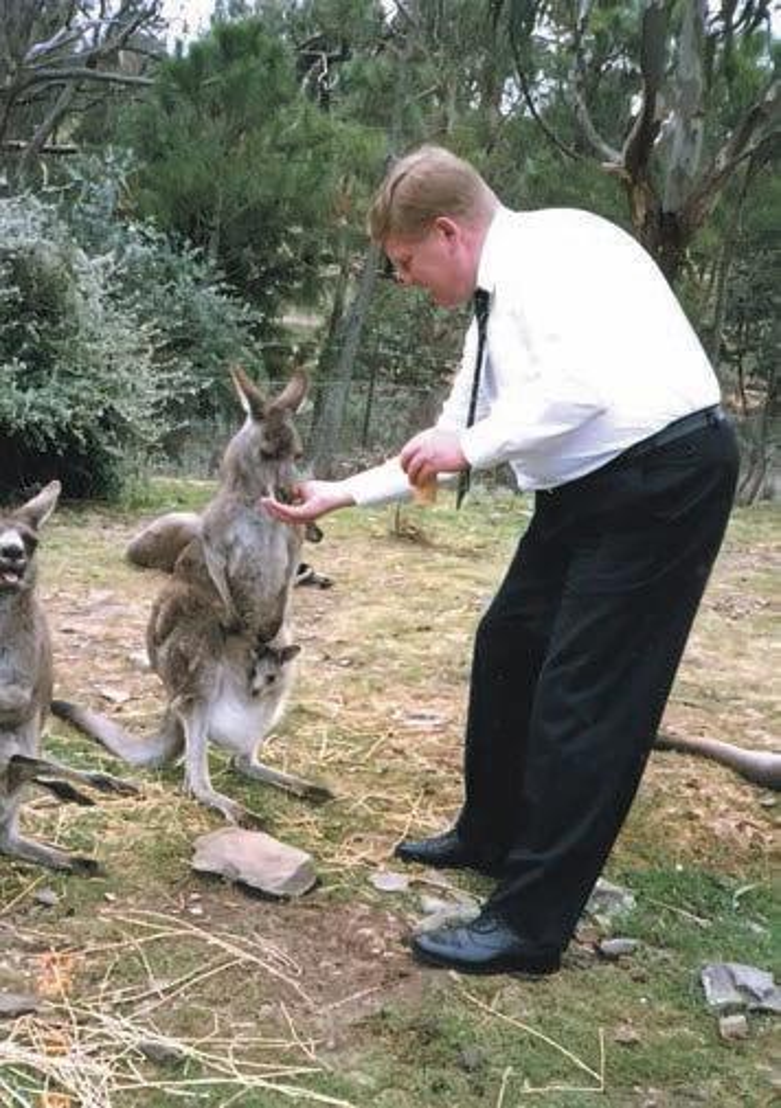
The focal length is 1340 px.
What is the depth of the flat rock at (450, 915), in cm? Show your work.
Opposite edges: (412, 927), (480, 909)
True span ≈ 14.9 cm
Span in pixels = sqrt((480 - 412)^2 + (927 - 909)^2) = 70 px
Depth = focal length * true span / span in pixels = 1340 * 14.9 / 70 = 285.2 cm
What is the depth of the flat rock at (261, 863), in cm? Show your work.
Opposite edges: (196, 840), (317, 882)
True span ≈ 28.7 cm
Span in pixels = sqrt((317 - 196)^2 + (882 - 840)^2) = 128 px
Depth = focal length * true span / span in pixels = 1340 * 28.7 / 128 = 300.5 cm
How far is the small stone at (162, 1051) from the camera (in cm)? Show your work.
Opposite edges: (137, 1045), (185, 1061)
True span ≈ 8.6 cm
Span in pixels = sqrt((185 - 137)^2 + (1061 - 1045)^2) = 51 px
Depth = focal length * true span / span in pixels = 1340 * 8.6 / 51 = 226.0 cm
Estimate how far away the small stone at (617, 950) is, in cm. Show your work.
Opposite edges: (595, 948), (637, 948)
True span ≈ 8.8 cm
Span in pixels = 637 - 595 = 42 px
Depth = focal length * true span / span in pixels = 1340 * 8.8 / 42 = 280.8 cm
